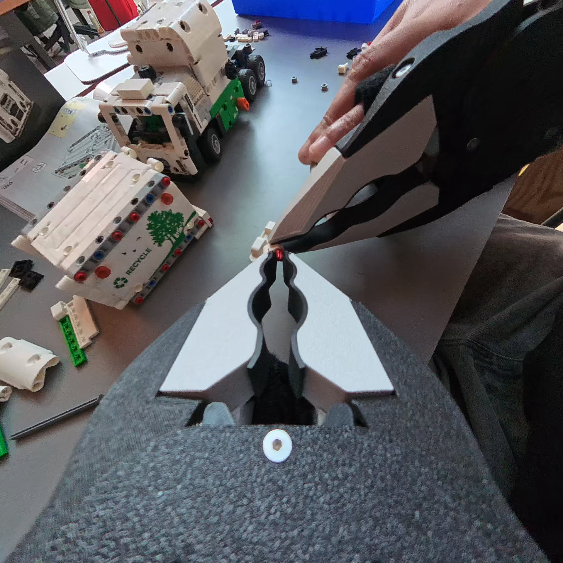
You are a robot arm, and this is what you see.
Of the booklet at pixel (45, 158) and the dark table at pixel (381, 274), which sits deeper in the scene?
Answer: the booklet
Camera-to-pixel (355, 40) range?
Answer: approximately 32.6 centimetres
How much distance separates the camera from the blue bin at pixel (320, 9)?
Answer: approximately 35.6 centimetres
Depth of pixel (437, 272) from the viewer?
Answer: approximately 16.6 centimetres
